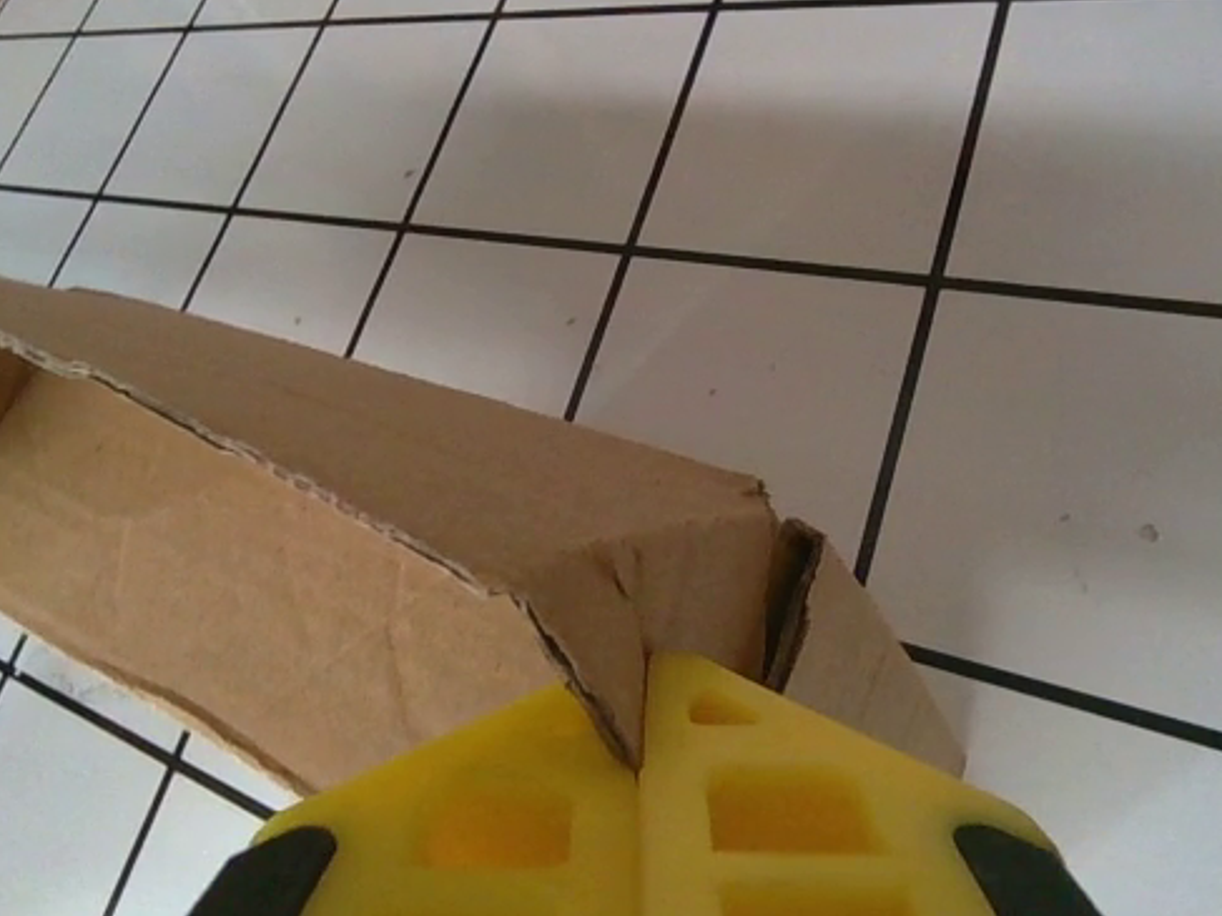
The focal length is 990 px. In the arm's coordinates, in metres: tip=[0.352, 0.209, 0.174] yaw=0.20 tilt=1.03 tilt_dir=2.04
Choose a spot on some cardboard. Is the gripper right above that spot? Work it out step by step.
Cardboard: at (121, 437)
Where the gripper would land: (927, 829)
Error right in the image ≈ -0.099 m
Error up in the image ≈ 0.055 m
Image right, in the arm's axes = (cos(yaw), sin(yaw)) = (cos(0.20), sin(0.20)) = (0.980, 0.199)
Image up, in the arm's axes = (-sin(yaw), cos(yaw)) = (-0.199, 0.980)
Move = error right × image right + error up × image up = -0.099 × (0.980, 0.199) + 0.055 × (-0.199, 0.980) = (-0.108, 0.034) m
Goal = tip + move = (0.352, 0.209) + (-0.108, 0.034) = (0.244, 0.243) m
Length of the move = √((-0.108)² + 0.034²) = 0.113 m
Lined up (within 0.02 m)? 0.113 ≥ 0.02, so no
